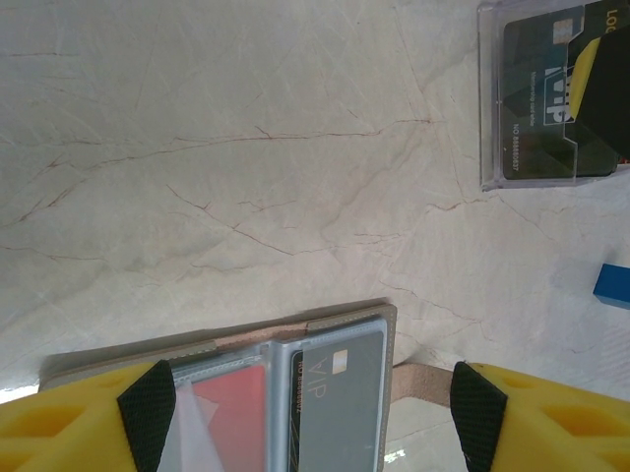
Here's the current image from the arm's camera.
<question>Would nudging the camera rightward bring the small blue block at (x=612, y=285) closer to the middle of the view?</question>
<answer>Yes</answer>
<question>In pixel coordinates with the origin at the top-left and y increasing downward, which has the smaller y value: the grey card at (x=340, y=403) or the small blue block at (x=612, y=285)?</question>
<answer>The small blue block</answer>
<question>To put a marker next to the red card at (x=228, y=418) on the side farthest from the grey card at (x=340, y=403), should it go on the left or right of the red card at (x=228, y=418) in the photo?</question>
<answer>Left</answer>
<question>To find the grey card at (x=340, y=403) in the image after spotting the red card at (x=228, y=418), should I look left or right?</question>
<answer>Right</answer>
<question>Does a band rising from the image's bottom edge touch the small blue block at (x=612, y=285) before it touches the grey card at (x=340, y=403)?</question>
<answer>No</answer>
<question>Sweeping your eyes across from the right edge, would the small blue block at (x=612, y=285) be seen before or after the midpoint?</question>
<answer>Before</answer>
